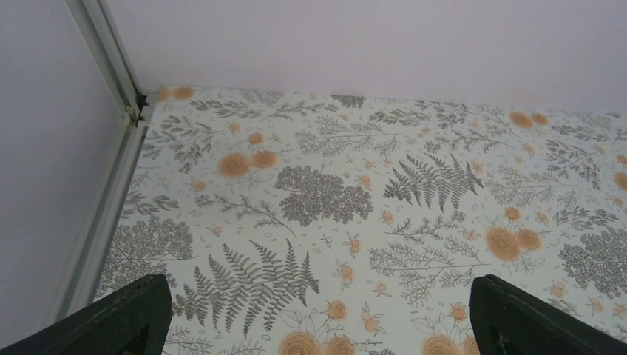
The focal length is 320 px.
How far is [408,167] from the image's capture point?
462 mm

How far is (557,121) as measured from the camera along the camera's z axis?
1.864 feet

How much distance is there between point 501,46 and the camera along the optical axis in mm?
473

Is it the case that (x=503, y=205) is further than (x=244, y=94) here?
No

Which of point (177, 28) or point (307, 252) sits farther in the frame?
point (177, 28)

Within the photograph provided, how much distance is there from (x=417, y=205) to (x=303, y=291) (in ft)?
0.625

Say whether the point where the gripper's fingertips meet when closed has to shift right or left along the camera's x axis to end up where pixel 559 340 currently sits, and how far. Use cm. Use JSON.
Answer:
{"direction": "right", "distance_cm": 4.5}

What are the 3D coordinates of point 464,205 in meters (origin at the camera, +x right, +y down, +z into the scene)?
(0.206, 0.039, 0.438)

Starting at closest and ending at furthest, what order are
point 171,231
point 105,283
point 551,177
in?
point 105,283
point 171,231
point 551,177

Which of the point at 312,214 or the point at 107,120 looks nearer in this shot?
the point at 312,214

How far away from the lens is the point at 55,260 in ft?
1.141

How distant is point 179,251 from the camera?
1.154 feet

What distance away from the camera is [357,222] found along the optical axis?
40.1cm

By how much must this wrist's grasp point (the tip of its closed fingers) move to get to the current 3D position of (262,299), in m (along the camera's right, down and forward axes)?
(-0.056, 0.094, 0.240)

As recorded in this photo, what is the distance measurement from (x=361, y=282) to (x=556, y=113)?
0.508 m

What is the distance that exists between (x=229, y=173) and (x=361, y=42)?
26.2 cm

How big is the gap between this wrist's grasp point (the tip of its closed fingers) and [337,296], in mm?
270

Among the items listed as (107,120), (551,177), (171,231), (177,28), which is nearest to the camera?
(171,231)

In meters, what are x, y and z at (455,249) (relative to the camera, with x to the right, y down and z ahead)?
(0.176, 0.091, 0.398)

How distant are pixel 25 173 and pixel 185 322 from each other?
0.689 feet

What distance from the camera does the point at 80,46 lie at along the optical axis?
383mm

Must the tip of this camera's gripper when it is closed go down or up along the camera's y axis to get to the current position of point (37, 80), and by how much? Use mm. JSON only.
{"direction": "up", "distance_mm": 130}

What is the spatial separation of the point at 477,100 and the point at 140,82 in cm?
55.9

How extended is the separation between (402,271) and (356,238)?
0.215 feet

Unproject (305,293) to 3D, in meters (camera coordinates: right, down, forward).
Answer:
(-0.010, 0.126, 0.344)

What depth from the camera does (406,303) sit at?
0.352 m

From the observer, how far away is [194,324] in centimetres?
31.3
